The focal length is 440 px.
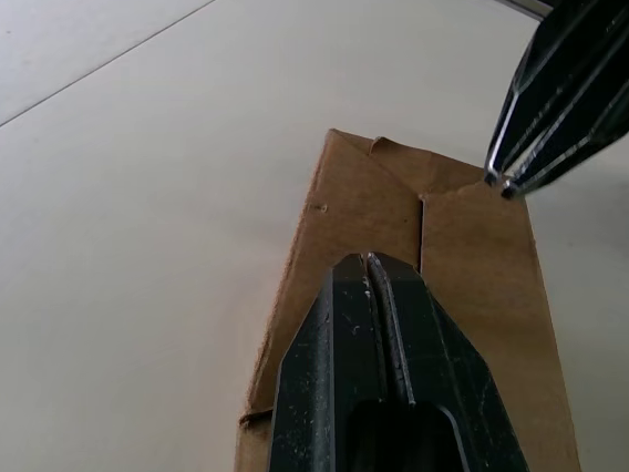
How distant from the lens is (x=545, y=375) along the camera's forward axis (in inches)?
3.89

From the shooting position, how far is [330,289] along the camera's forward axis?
0.077 metres

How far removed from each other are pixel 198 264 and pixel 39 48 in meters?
0.192

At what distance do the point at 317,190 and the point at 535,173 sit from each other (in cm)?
5.8

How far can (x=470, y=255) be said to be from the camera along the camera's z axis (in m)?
0.117

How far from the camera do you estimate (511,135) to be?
9.3 centimetres

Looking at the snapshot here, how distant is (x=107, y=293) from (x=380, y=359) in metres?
0.132

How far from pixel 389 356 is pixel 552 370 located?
6.0 cm

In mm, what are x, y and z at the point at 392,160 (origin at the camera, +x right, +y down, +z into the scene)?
(25, -24, 138)

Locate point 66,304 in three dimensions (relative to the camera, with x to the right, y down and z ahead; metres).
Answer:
(-0.089, 0.024, 0.156)

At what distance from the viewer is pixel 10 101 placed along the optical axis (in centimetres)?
22.4

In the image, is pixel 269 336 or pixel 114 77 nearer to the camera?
pixel 269 336

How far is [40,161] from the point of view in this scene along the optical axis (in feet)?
0.659

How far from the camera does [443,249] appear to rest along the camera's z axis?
0.117 metres

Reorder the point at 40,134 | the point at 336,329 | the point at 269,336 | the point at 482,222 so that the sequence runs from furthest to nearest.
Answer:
the point at 40,134, the point at 482,222, the point at 269,336, the point at 336,329

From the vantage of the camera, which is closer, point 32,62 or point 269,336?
point 269,336

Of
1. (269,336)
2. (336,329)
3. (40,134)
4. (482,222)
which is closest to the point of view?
(336,329)

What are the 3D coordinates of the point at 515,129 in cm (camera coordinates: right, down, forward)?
(4.4, -2.3, 9.2)

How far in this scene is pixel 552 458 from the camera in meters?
0.086

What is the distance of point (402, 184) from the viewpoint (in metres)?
0.130

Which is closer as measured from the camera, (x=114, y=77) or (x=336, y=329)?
(x=336, y=329)

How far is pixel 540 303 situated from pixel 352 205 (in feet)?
0.184

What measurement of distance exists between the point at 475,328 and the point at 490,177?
3.6 centimetres
